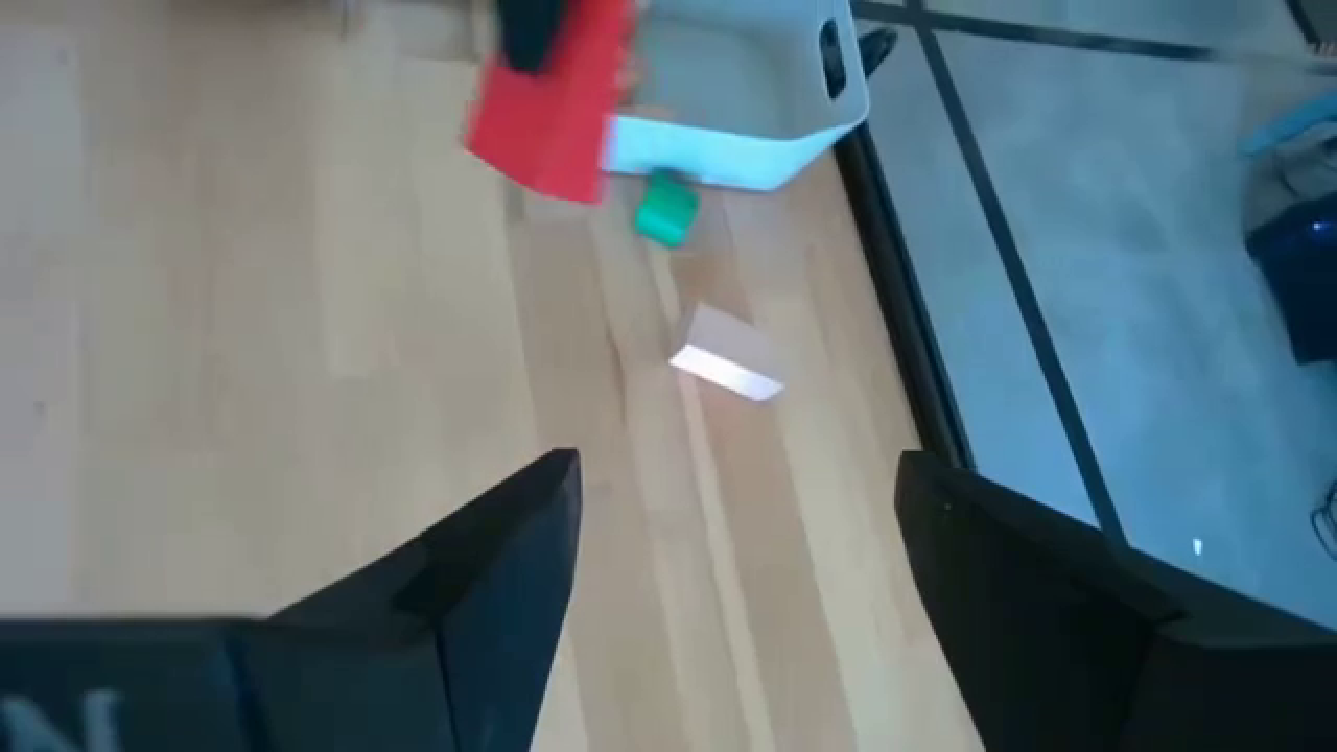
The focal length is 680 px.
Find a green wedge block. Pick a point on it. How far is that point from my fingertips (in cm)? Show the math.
Where the fingertips would meet: pixel (731, 486), depth ≈ 10.9 cm
Green wedge block: pixel (665, 216), depth ≈ 40.1 cm
Forward = object depth - fingertip depth = 40.1 - 10.9 = 29.2 cm
Right of the fingertips ≈ -1.1 cm
Down from the fingertips ≈ -11.1 cm
Straight-line distance = √(forward² + right² + down²) = √(29.2² + (-1.1)² + (-11.1)²) = 31.3 cm
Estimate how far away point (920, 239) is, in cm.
171.0
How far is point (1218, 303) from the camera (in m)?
2.073
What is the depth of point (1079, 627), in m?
0.064
